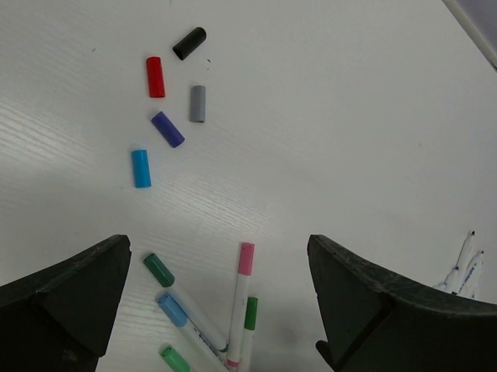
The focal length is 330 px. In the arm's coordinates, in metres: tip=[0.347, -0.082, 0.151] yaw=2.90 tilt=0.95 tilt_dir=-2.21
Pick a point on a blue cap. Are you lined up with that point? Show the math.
Blue cap: at (168, 304)
Where the gripper would land, going straight down: (143, 219)
Offset right in the picture ≈ 0.018 m
Offset up in the picture ≈ -0.074 m
Picture right, in the arm's axes = (cos(yaw), sin(yaw)) = (cos(2.90), sin(2.90)) = (-0.971, 0.239)
Picture up, in the arm's axes = (-sin(yaw), cos(yaw)) = (-0.239, -0.971)
Move = offset right × picture right + offset up × picture up = 0.018 × (-0.971, 0.239) + (-0.074) × (-0.239, -0.971) = (0.000, 0.076) m
Goal = tip + move = (0.347, -0.082) + (0.000, 0.076) = (0.347, -0.006) m
Distance to move = √(0.000² + 0.076²) = 0.076 m
Lined up (within 0.02 m)? 0.076 ≥ 0.02, so no
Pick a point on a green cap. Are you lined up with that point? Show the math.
Green cap: at (157, 267)
Where the gripper would land, going straight down: (143, 219)
Offset right in the picture ≈ 0.010 m
Offset up in the picture ≈ -0.041 m
Picture right, in the arm's axes = (cos(yaw), sin(yaw)) = (cos(2.90), sin(2.90)) = (-0.971, 0.239)
Picture up, in the arm's axes = (-sin(yaw), cos(yaw)) = (-0.239, -0.971)
Move = offset right × picture right + offset up × picture up = 0.010 × (-0.971, 0.239) + (-0.041) × (-0.239, -0.971) = (0.000, 0.042) m
Goal = tip + move = (0.347, -0.082) + (0.000, 0.042) = (0.347, -0.040) m
Distance to move = √(0.000² + 0.042²) = 0.042 m
Lined up (within 0.02 m)? 0.042 ≥ 0.02, so no
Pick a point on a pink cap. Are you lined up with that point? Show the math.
Pink cap: at (248, 248)
Where the gripper would land, going straight down: (143, 219)
Offset right in the picture ≈ 0.100 m
Offset up in the picture ≈ -0.033 m
Picture right, in the arm's axes = (cos(yaw), sin(yaw)) = (cos(2.90), sin(2.90)) = (-0.971, 0.239)
Picture up, in the arm's axes = (-sin(yaw), cos(yaw)) = (-0.239, -0.971)
Move = offset right × picture right + offset up × picture up = 0.100 × (-0.971, 0.239) + (-0.033) × (-0.239, -0.971) = (-0.089, 0.056) m
Goal = tip + move = (0.347, -0.082) + (-0.089, 0.056) = (0.258, -0.026) m
Distance to move = √((-0.089)² + 0.056²) = 0.105 m
Lined up (within 0.02 m)? 0.105 ≥ 0.02, so no
